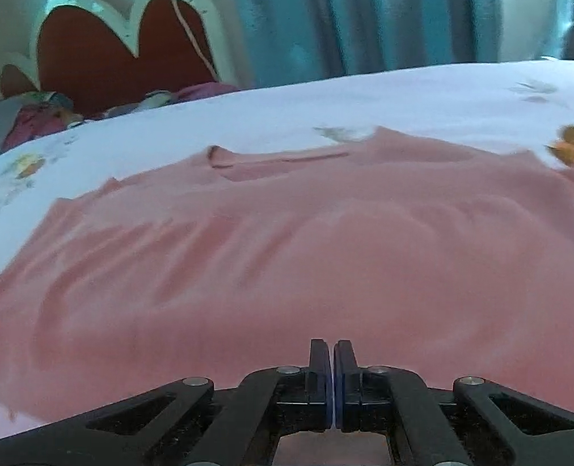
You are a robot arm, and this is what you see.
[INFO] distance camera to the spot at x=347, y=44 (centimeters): 120
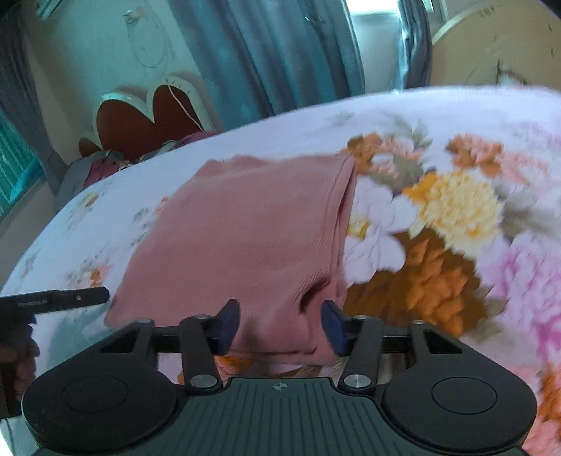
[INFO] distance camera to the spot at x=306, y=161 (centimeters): 31
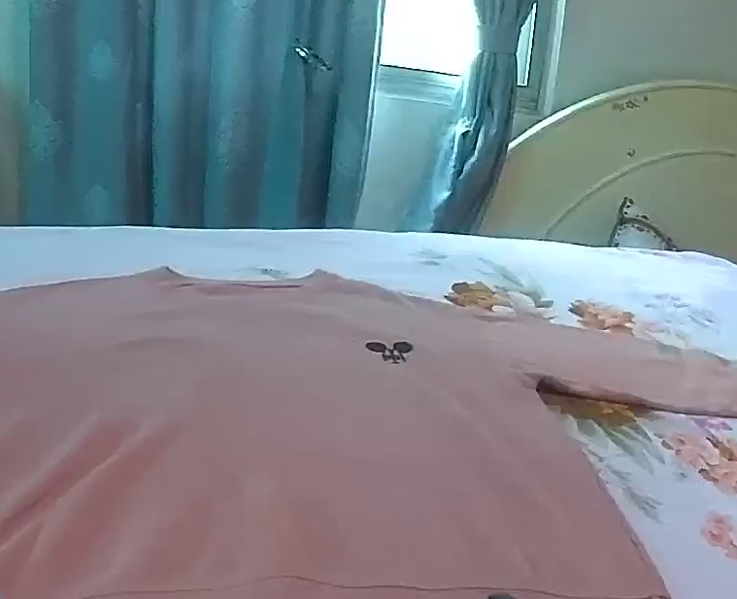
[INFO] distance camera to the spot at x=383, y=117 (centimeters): 176
